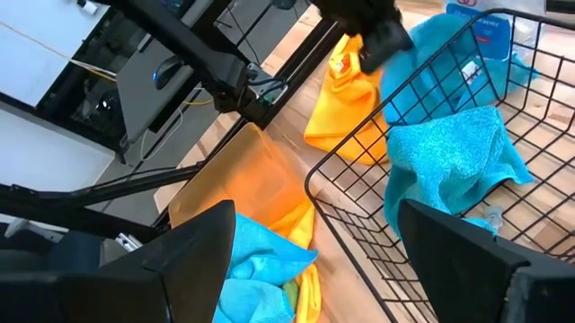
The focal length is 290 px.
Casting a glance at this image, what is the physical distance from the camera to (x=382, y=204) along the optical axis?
0.415 metres

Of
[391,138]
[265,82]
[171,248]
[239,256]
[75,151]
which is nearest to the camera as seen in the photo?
[171,248]

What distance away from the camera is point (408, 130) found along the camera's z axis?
321 millimetres

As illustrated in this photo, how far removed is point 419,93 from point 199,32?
2.337 ft

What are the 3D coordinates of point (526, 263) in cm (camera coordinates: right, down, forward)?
(4.9, 2.1, 6.1)

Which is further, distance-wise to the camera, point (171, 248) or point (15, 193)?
point (15, 193)

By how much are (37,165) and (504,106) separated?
12.413 ft

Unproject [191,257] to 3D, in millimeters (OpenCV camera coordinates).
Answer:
(-25, 23, 71)

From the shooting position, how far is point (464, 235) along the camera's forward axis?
7.4 cm

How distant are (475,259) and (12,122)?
3794 millimetres

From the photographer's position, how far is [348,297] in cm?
38.8

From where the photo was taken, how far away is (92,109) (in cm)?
312.0

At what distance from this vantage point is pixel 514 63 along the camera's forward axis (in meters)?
0.331

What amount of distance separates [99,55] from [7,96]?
0.868 m

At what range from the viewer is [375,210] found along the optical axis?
414mm

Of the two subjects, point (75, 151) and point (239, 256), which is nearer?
point (239, 256)

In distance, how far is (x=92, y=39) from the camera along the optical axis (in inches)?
110.62
